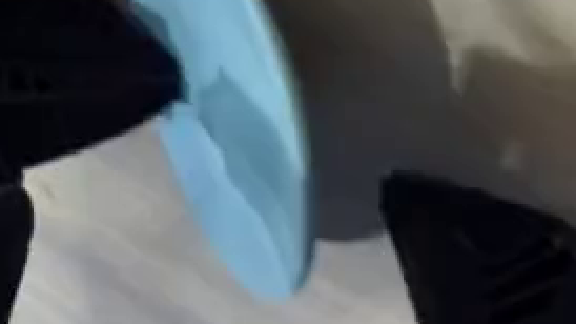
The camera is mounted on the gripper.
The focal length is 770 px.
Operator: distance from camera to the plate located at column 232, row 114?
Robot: I'd estimate 20.6 centimetres.
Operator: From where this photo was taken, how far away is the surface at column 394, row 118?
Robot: Roughly 21.1 centimetres from the viewpoint.
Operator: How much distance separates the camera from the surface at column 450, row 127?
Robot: Close to 20.2 centimetres.
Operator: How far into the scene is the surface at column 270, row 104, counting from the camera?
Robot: It's roughly 17.6 centimetres from the lens.
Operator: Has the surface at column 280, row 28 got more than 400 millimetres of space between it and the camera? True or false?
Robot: false
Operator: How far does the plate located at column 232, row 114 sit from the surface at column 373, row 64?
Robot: Somewhere around 4.0 centimetres.
